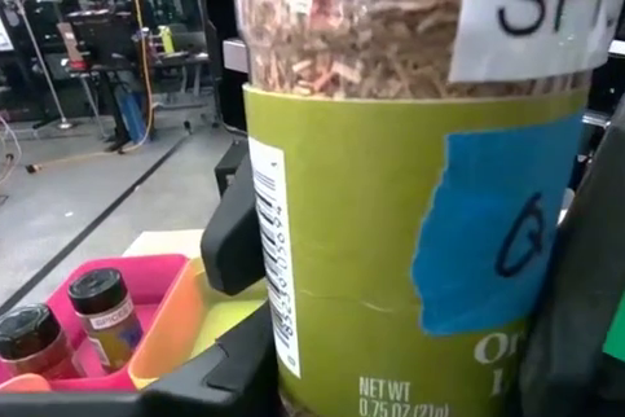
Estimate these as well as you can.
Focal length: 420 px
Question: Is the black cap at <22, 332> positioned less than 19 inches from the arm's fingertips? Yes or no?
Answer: yes

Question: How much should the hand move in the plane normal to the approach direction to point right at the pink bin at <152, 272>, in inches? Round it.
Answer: left by 9 inches, down by 6 inches

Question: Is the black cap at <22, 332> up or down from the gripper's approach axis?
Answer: down

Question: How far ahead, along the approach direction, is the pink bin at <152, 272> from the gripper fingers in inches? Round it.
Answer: about 13 inches

